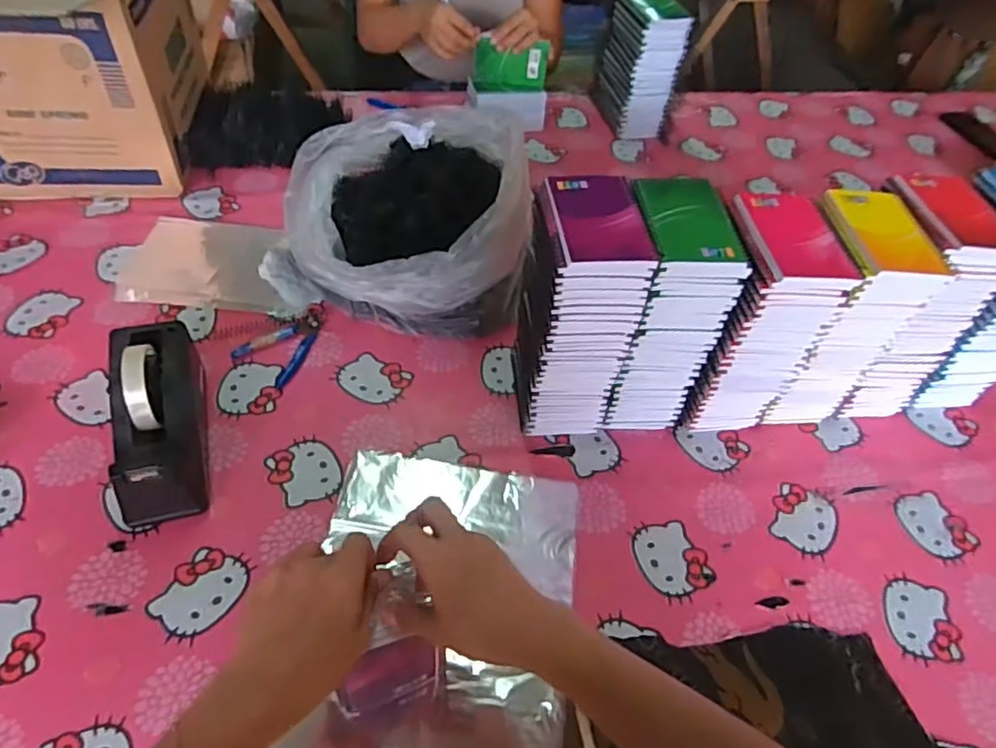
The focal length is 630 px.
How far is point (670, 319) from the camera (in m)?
0.659
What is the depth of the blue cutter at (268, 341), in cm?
80.8
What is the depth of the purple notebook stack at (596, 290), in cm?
68.4
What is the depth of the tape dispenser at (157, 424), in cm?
65.9
